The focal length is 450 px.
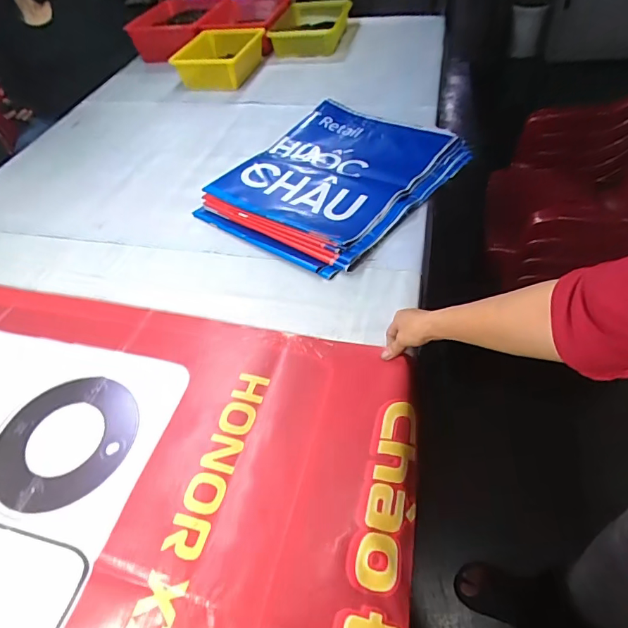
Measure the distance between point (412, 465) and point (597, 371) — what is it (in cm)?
27.8

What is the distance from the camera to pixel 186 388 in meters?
0.668

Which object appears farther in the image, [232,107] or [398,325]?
[232,107]

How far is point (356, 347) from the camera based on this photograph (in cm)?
72.5

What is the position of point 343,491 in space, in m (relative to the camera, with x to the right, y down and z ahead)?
(0.037, 0.222, 0.562)

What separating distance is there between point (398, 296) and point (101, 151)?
3.408ft

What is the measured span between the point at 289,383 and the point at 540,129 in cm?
119.8

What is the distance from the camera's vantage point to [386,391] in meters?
0.665

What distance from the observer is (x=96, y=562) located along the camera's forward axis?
526 millimetres

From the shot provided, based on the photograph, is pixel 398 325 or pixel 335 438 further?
pixel 398 325

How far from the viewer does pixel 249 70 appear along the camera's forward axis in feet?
5.718

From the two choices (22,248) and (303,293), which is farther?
(22,248)

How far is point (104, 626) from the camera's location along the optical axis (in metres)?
0.481

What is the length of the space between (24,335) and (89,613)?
499mm

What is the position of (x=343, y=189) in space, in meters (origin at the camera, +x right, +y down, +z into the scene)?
(0.067, -0.286, 1.027)

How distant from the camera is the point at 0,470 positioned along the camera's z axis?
0.624 metres

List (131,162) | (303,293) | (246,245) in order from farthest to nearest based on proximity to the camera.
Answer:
1. (131,162)
2. (246,245)
3. (303,293)

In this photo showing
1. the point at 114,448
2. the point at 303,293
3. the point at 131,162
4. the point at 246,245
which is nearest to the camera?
the point at 114,448

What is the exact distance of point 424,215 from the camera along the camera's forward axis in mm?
975

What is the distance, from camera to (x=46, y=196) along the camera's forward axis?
124.1cm

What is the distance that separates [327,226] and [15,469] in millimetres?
664

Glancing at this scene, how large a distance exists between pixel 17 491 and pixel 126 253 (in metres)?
0.518

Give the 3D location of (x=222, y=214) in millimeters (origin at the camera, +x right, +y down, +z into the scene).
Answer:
(-205, -224, 1009)
